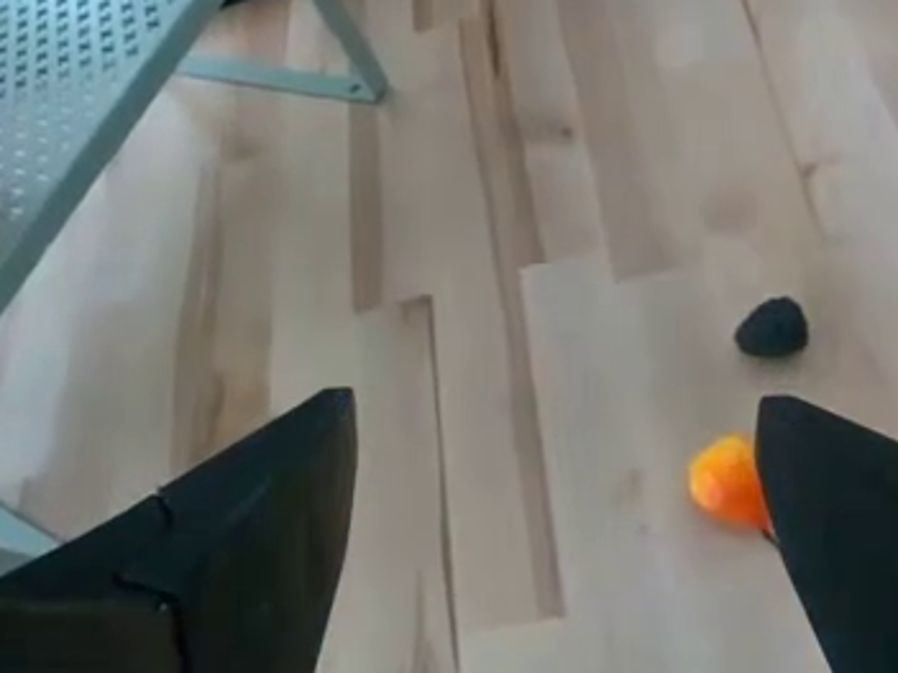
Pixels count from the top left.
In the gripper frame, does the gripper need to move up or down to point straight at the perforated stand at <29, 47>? It's up in the gripper's frame.
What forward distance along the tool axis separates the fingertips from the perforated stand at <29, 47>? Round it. 29 centimeters along the approach axis.
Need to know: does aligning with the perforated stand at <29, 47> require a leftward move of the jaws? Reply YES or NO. YES.
